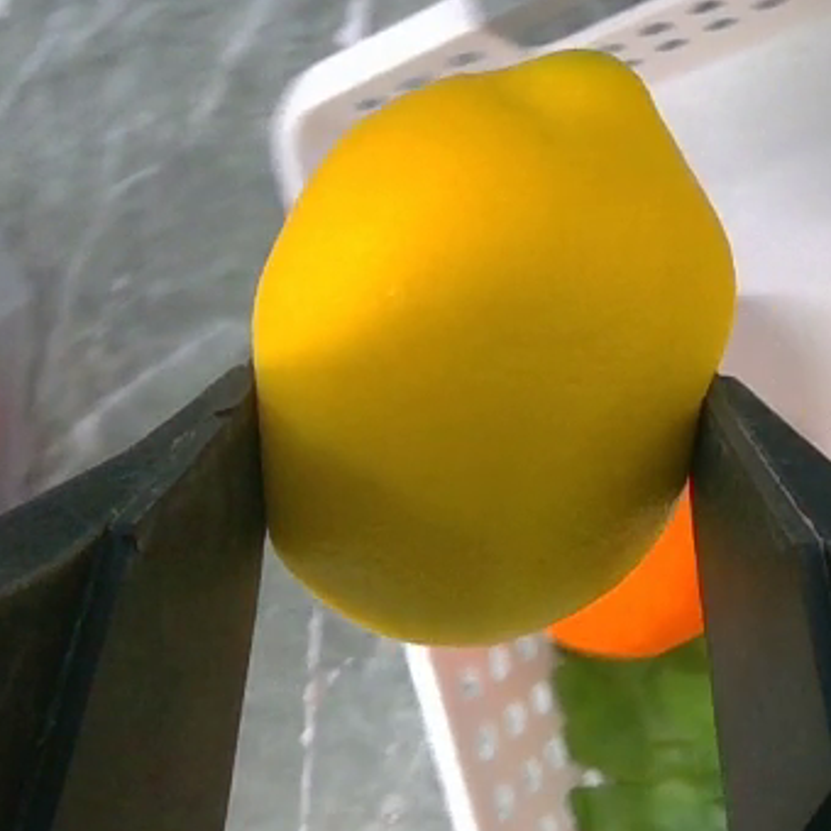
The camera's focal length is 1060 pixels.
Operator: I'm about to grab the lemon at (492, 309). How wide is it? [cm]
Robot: Roughly 5.9 cm.
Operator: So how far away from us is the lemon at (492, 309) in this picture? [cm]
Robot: Roughly 11.9 cm.
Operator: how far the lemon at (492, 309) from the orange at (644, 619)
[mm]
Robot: Roughly 164 mm.
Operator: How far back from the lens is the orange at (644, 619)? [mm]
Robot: Roughly 258 mm.
